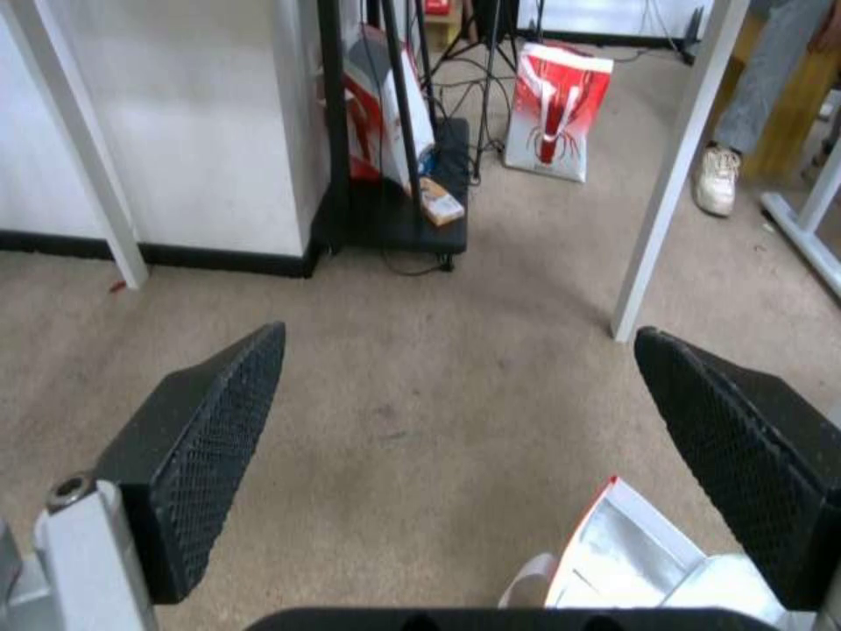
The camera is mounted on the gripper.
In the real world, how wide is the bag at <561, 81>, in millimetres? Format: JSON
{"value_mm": 258}
